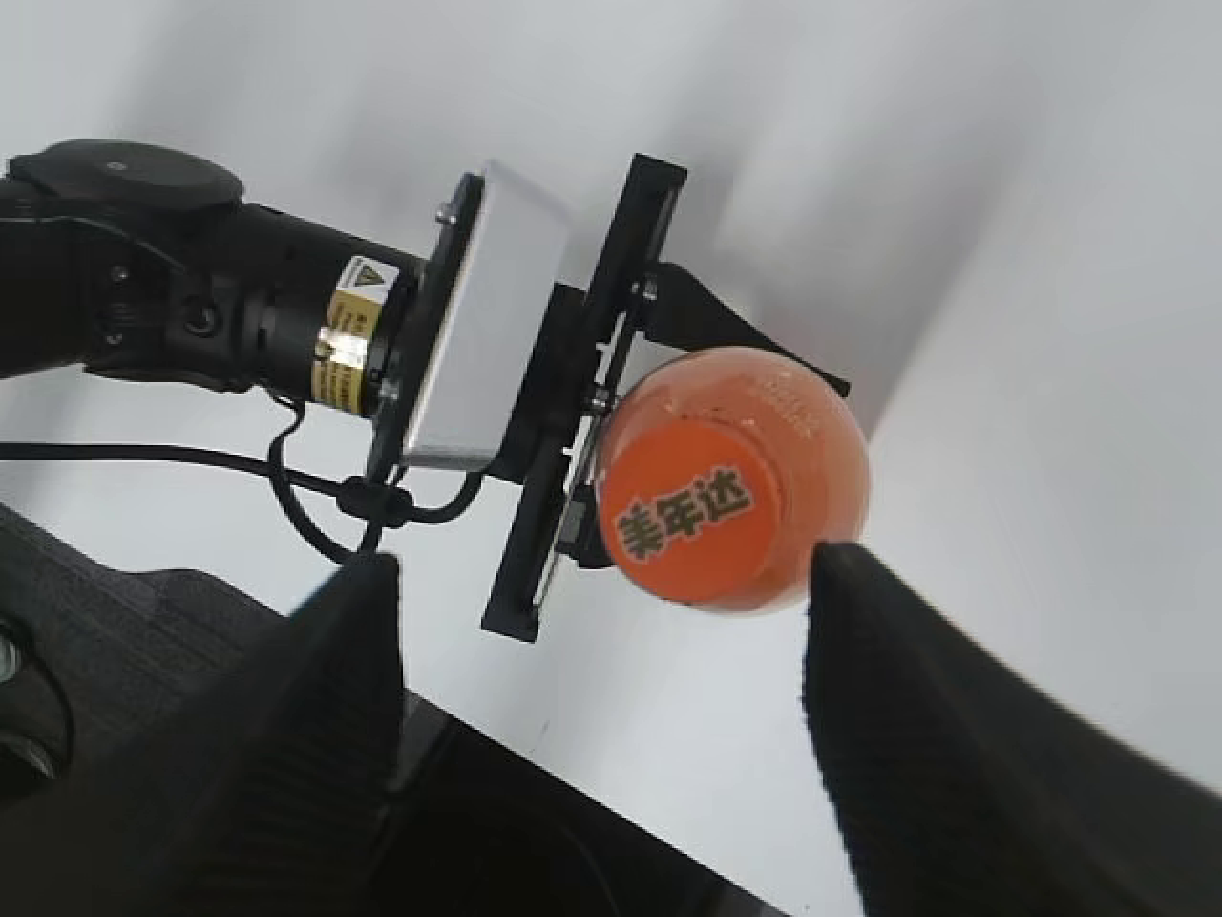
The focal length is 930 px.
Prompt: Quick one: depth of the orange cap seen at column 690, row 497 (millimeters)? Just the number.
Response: 152

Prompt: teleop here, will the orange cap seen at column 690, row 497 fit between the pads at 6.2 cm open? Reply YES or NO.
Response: YES

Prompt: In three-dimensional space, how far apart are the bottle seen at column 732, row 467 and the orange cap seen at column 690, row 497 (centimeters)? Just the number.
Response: 0.8

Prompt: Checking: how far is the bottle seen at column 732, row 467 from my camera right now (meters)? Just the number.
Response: 0.150

